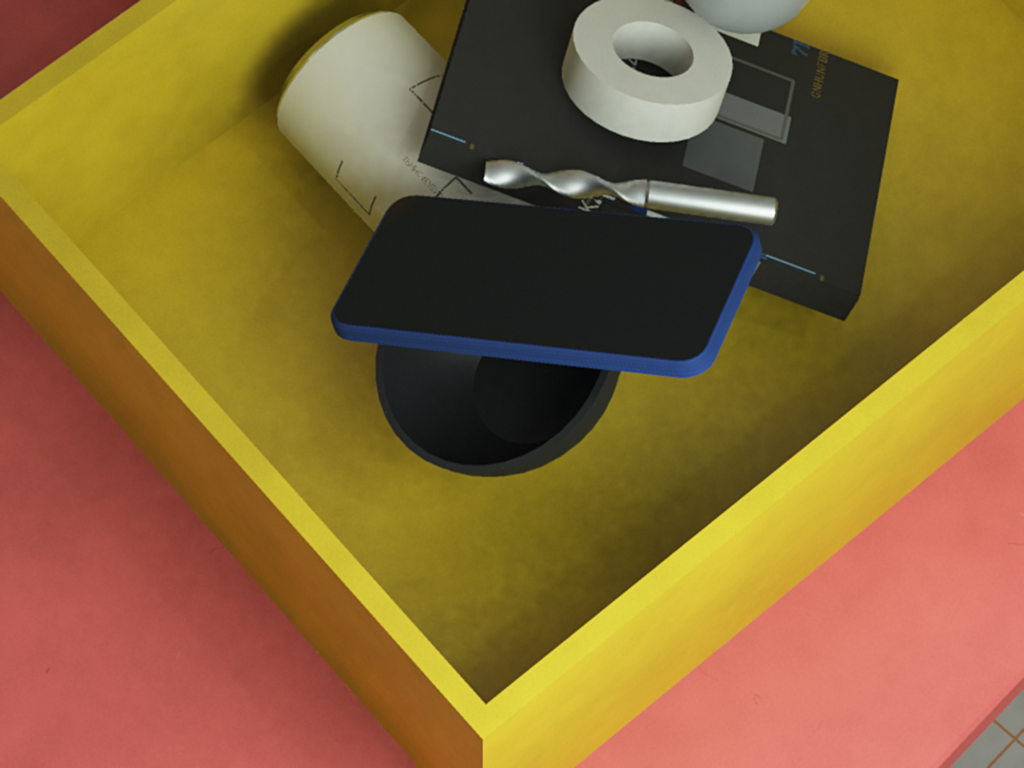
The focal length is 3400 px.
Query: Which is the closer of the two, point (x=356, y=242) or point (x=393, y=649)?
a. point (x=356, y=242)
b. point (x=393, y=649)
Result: b
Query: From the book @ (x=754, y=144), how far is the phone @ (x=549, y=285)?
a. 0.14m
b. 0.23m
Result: a
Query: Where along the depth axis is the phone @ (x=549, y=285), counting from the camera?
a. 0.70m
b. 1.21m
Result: b
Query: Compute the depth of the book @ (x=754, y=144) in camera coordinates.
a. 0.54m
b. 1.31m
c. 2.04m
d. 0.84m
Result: b
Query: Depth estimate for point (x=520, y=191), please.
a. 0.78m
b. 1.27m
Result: b
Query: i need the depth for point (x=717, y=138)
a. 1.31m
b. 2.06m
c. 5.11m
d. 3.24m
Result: a
